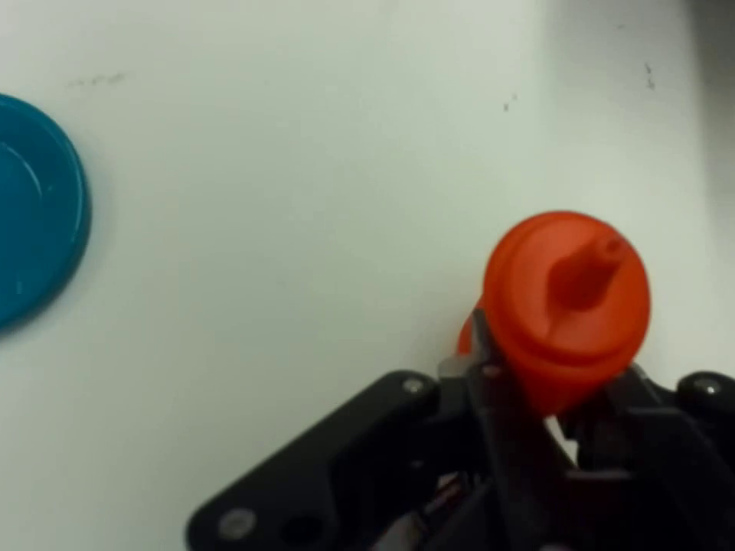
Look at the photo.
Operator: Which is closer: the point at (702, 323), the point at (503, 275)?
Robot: It looks like the point at (503, 275) is nearer.
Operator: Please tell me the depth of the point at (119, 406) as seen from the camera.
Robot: Depth: 20.6 cm.
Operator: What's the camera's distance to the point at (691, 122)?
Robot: The point at (691, 122) sits about 19.3 cm away.
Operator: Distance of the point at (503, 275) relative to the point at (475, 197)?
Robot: roughly 8.8 cm
